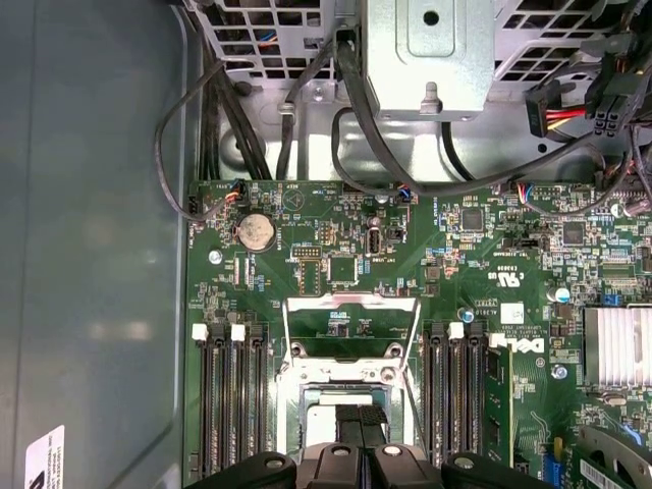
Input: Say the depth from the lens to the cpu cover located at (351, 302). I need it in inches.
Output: 9.0
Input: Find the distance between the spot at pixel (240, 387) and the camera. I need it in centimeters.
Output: 22.4
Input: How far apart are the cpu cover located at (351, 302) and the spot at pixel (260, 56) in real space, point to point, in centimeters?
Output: 14.3
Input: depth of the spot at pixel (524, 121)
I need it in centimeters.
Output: 24.6
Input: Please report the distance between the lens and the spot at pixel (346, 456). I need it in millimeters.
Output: 102
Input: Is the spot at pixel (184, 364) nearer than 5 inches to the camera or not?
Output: No.
